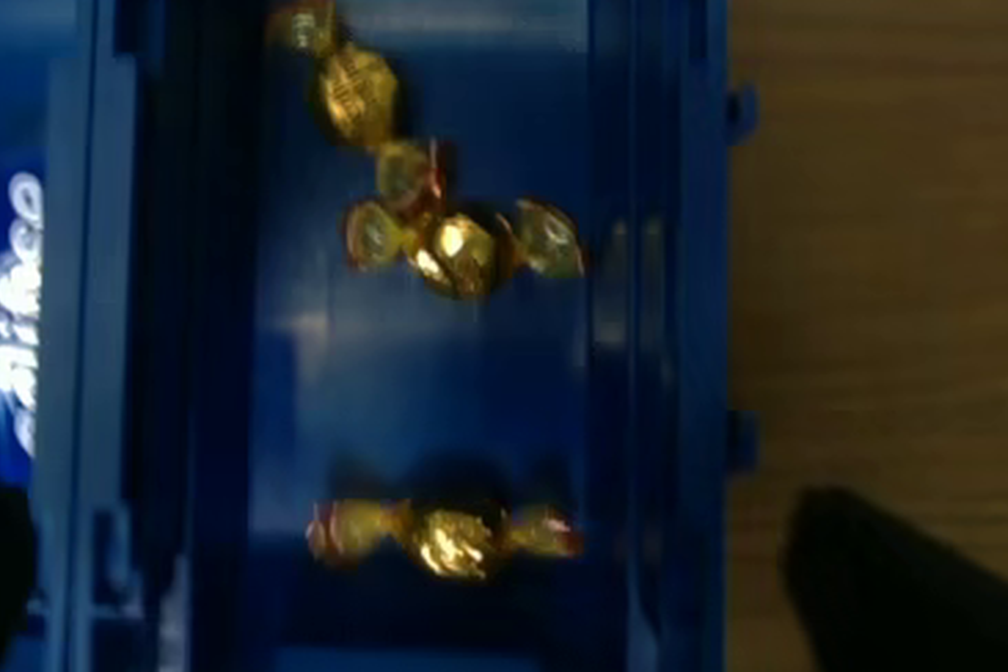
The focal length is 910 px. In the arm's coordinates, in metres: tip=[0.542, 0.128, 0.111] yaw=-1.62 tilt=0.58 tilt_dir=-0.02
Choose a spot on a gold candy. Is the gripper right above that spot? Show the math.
Gold candy: at (549, 246)
Going straight down, the gripper lands at: (433, 376)
Offset right in the picture ~ 0.026 m
Offset up in the picture ~ 0.032 m
Picture right, in the arm's axes = (cos(yaw), sin(yaw)) = (cos(-1.62), sin(-1.62)) = (-0.049, -0.999)
Picture up, in the arm's axes = (-sin(yaw), cos(yaw)) = (0.999, -0.049)
Move = offset right * picture right + offset up * picture up = 0.026 * (-0.049, -0.999) + 0.032 * (0.999, -0.049) = (0.031, -0.028) m
New position = tip + move = (0.542, 0.128) + (0.031, -0.028) = (0.573, 0.100) m
Distance to move = sqrt(0.031**2 + (-0.028)**2) = 0.042 m
Lined up (within 0.02 m)? 0.042 >= 0.02, so no
